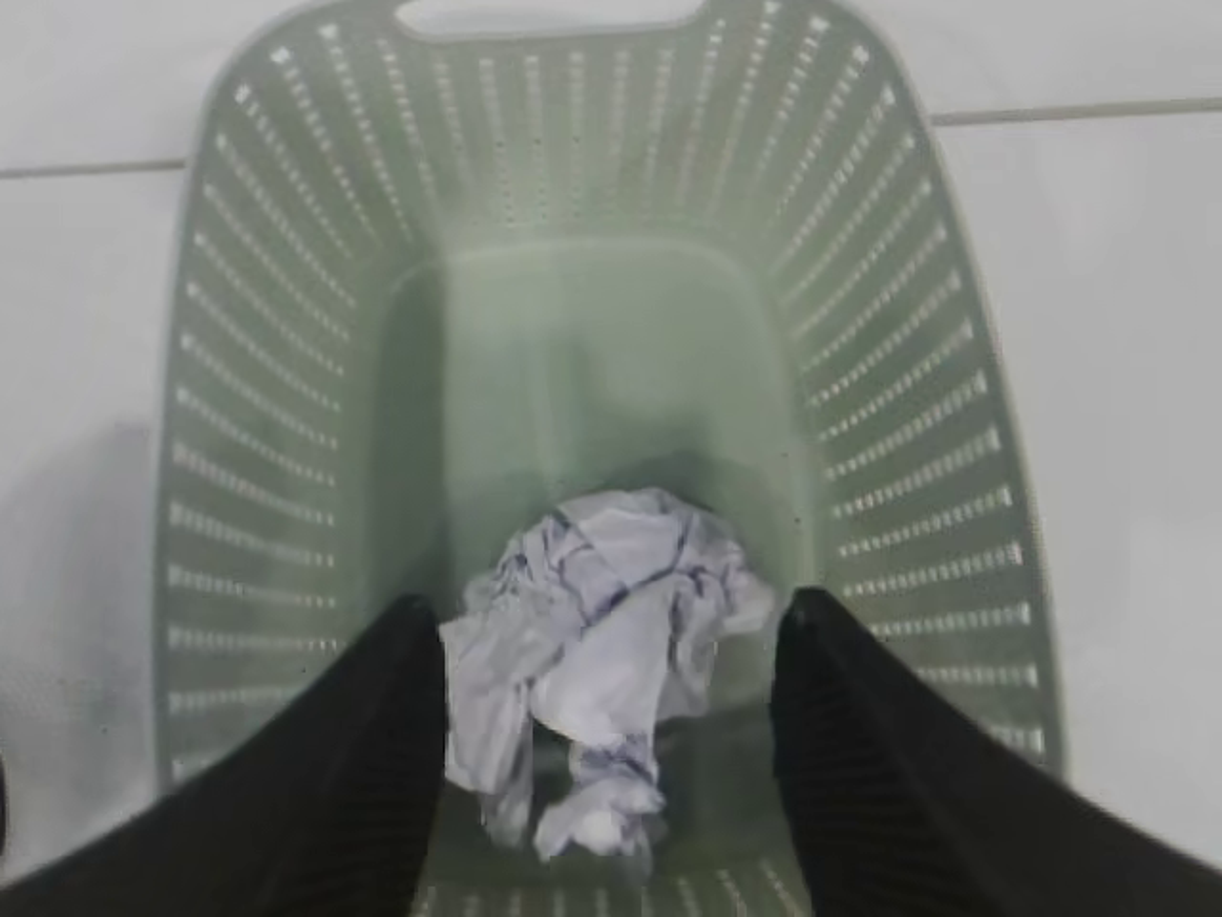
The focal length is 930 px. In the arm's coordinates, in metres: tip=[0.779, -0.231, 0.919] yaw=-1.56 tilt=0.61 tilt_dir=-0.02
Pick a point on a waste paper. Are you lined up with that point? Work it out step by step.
Waste paper: pixel (592, 660)
Where the gripper would land, going straight down: (588, 610)
Gap right in the picture ≈ 0.001 m
Gap up in the picture ≈ -0.011 m
Picture right, in the arm's axes = (cos(yaw), sin(yaw)) = (cos(-1.56), sin(-1.56)) = (0.011, -1.000)
Picture up, in the arm's axes = (-sin(yaw), cos(yaw)) = (1.000, 0.011)
Move = gap right × picture right + gap up × picture up = 0.001 × (0.011, -1.000) + (-0.011) × (1.000, 0.011) = (-0.011, -0.001) m
Target = tip + move = (0.779, -0.231) + (-0.011, -0.001) = (0.768, -0.232) m
Distance to move = √((-0.011)² + (-0.001)²) = 0.011 m
Lined up (within 0.02 m)? 0.011 < 0.02, so yes
